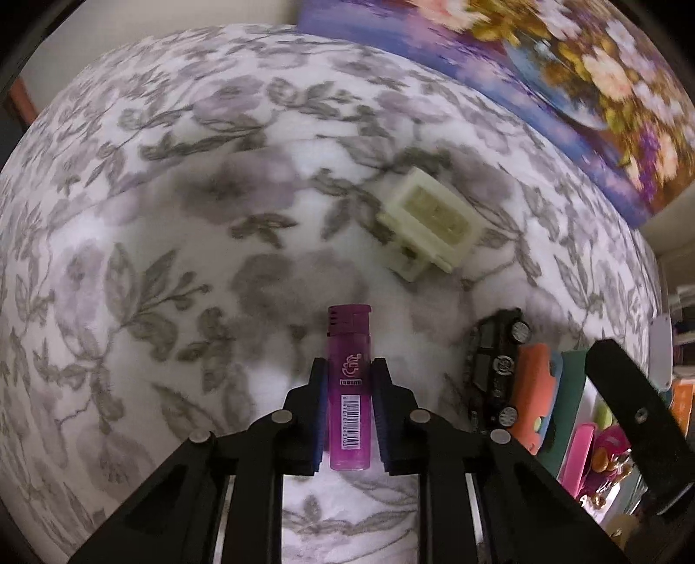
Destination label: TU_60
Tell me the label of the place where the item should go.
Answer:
The item should go to TU_60.
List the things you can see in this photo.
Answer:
There is a purple lighter, a cream-coloured plastic object, a black toy car, an orange object beside it, a floral cloth, a colourful flower picture and some small items at the right edge.
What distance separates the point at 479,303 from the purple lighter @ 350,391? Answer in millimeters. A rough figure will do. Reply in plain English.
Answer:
Around 95 mm.
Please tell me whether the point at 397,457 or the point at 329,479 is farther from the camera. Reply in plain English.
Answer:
The point at 329,479, I'd say.
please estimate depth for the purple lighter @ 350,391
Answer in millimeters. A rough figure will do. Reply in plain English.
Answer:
Around 114 mm.
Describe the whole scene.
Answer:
A surface covered with a grey and white floral cloth holds a purple lighter between two black gripper fingers, with a cream-coloured plastic object farther back. To the right are a black toy car, an orange object and a cluster of small colourful items. A bright picture of flowers is at the top right.
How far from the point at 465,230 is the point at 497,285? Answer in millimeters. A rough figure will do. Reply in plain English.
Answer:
About 51 mm, straight-line.
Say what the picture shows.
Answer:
The picture shows a black gripper with its fingers on either side of a purple lighter on a floral cloth, with a toy car and other small items nearby.
